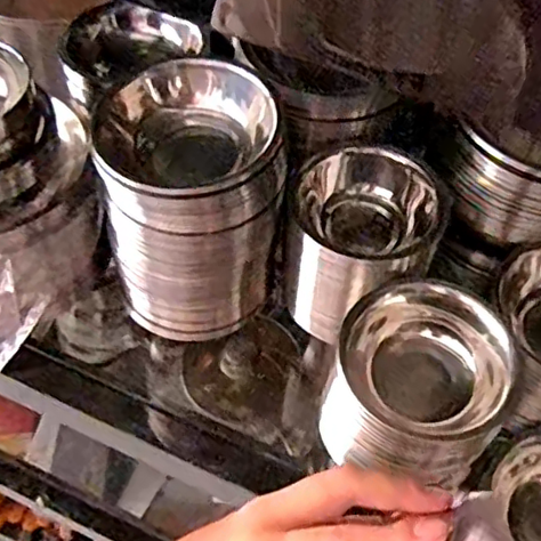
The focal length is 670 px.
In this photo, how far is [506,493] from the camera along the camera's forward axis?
1.588 ft

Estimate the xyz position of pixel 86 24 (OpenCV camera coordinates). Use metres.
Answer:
(-0.181, -0.242, 0.666)

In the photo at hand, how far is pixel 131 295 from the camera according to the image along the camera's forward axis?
576 millimetres

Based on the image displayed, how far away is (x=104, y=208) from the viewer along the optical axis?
530mm

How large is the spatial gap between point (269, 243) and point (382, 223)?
10.0 centimetres

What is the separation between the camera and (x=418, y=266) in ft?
1.629

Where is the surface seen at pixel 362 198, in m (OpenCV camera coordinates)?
(0.073, -0.058, 0.532)

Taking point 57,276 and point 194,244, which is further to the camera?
point 57,276

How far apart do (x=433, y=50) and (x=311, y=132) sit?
117 millimetres

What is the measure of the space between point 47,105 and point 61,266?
12.6cm

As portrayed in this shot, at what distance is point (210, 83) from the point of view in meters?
0.475

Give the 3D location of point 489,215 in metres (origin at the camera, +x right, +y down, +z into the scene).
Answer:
(0.195, -0.049, 0.592)

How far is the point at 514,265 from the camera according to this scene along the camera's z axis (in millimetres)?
517

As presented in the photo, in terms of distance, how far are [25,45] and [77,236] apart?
12.85 inches

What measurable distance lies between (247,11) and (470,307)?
0.296 m

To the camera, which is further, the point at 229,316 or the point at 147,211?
the point at 229,316

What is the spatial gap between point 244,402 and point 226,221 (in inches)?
22.75

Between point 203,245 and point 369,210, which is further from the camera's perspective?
point 369,210

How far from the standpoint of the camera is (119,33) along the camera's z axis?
0.644 m

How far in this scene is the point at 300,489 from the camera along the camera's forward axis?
0.328m

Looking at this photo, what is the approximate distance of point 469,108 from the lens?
1.770 feet
